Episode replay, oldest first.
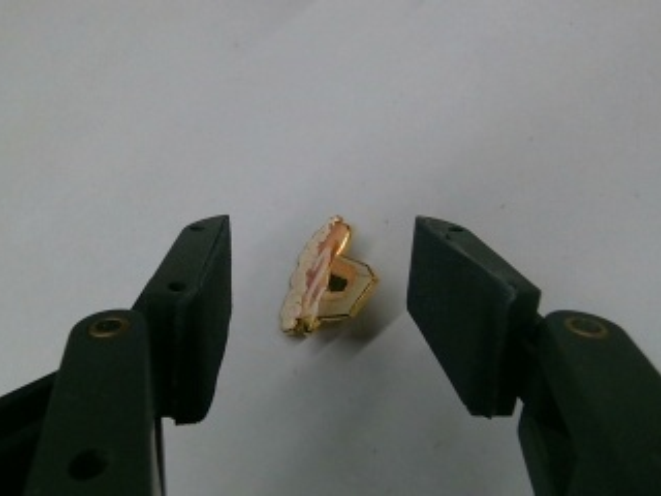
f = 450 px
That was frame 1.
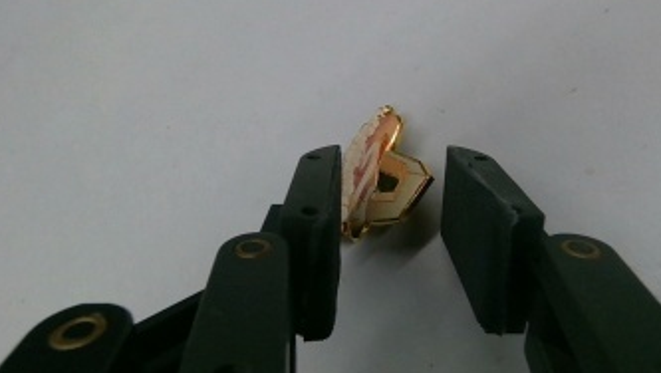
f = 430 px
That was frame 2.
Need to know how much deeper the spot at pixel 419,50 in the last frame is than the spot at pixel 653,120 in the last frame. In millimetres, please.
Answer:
29 mm
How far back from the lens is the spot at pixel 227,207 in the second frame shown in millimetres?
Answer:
137 mm
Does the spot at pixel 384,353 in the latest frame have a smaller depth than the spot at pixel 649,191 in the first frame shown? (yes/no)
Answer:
Yes
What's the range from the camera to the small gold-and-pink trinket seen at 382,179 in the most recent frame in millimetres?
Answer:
109 mm
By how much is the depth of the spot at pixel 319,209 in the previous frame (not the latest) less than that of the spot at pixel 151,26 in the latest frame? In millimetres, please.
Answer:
23 mm
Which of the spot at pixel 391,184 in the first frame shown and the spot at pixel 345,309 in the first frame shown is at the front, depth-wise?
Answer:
The spot at pixel 345,309 in the first frame shown
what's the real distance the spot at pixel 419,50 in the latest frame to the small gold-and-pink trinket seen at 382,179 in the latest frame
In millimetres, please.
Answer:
45 mm
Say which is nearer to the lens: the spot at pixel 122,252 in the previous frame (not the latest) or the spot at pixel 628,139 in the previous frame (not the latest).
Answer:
The spot at pixel 628,139 in the previous frame (not the latest)
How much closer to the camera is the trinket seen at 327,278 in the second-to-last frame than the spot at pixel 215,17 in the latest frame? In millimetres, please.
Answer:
32 mm
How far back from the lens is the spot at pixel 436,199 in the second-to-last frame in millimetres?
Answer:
143 mm
